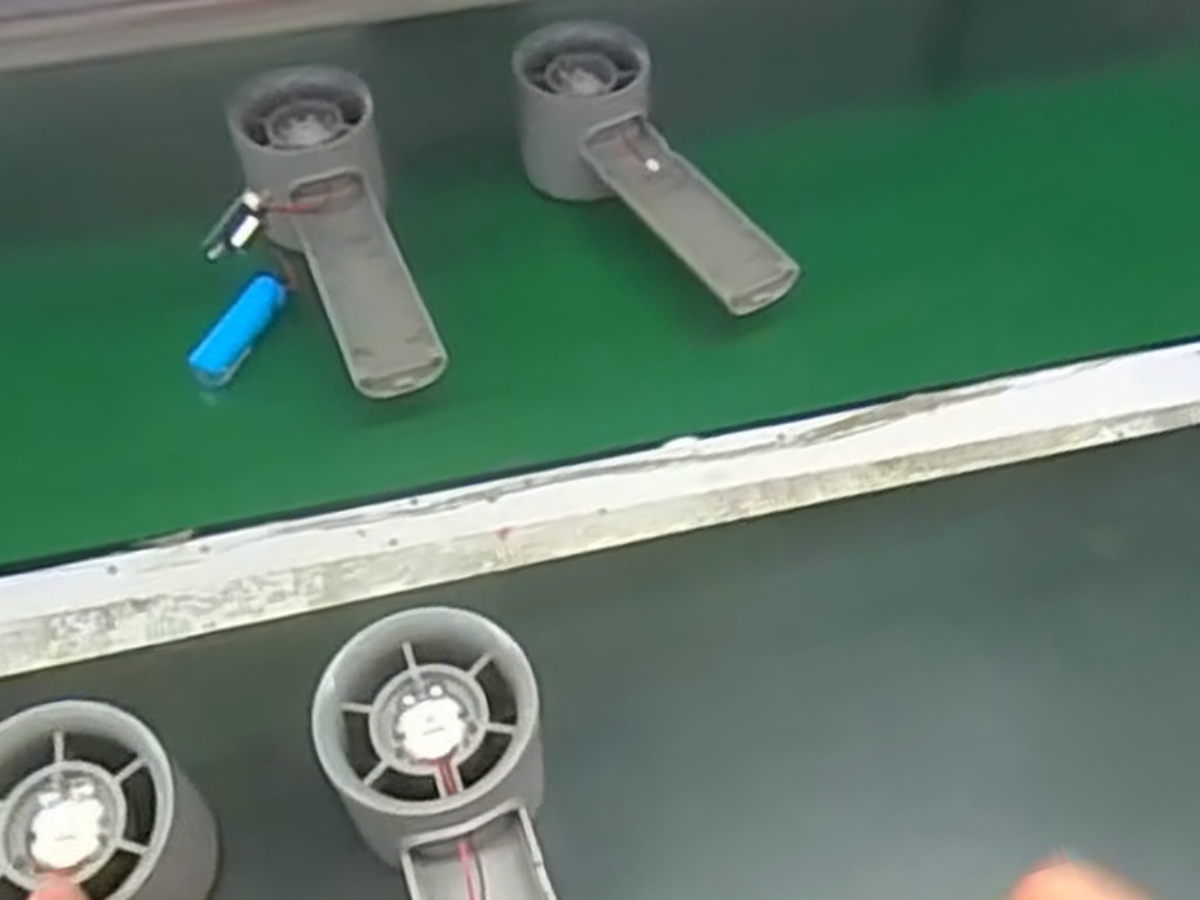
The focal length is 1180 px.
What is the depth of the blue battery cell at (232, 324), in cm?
46.2
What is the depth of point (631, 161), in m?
0.458
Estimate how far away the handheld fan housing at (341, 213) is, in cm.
46.6
